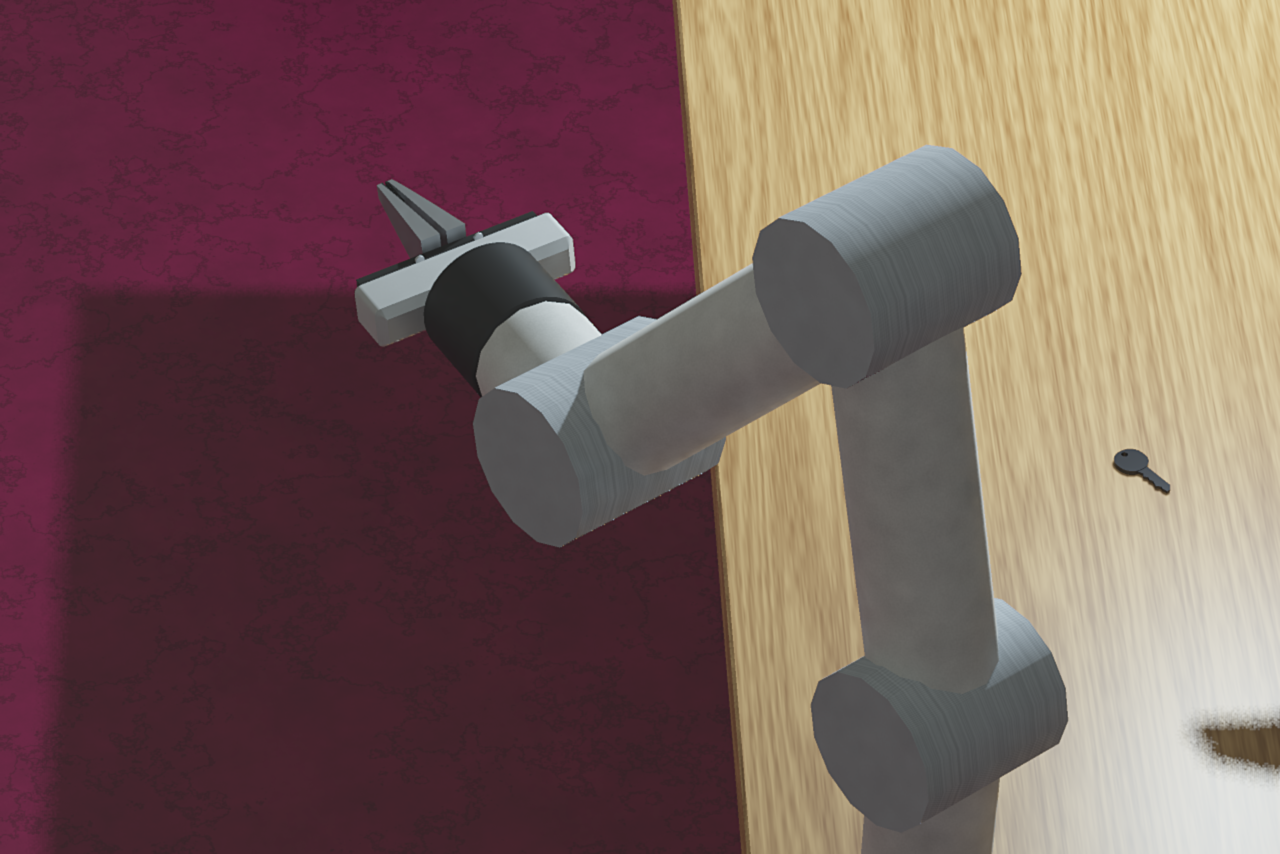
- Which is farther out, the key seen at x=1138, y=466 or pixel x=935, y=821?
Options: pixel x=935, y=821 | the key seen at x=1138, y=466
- the key seen at x=1138, y=466
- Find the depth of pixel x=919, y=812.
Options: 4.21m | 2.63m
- 2.63m
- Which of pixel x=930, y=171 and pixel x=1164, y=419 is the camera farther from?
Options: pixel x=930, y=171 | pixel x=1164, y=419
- pixel x=1164, y=419
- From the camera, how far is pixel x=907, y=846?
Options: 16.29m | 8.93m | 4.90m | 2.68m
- 2.68m
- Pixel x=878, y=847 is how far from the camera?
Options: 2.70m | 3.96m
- 2.70m
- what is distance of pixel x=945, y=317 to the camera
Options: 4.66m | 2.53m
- 2.53m
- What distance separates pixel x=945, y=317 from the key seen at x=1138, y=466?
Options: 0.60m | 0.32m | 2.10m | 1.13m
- 0.60m
